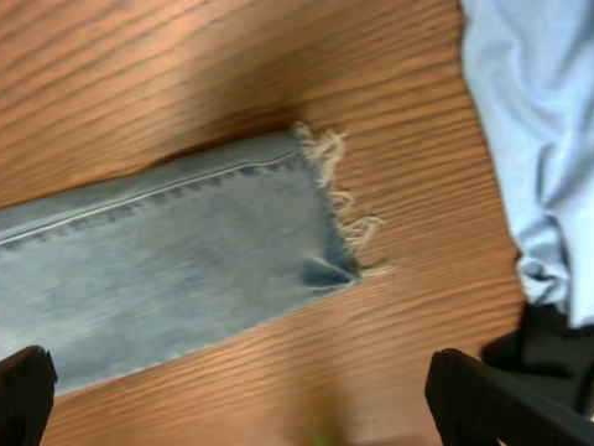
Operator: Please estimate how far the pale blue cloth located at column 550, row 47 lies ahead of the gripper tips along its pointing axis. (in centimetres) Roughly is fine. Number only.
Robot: 15
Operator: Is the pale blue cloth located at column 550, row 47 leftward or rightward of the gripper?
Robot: right
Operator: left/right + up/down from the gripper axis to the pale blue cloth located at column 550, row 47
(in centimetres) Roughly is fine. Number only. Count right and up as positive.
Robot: [16, 7]
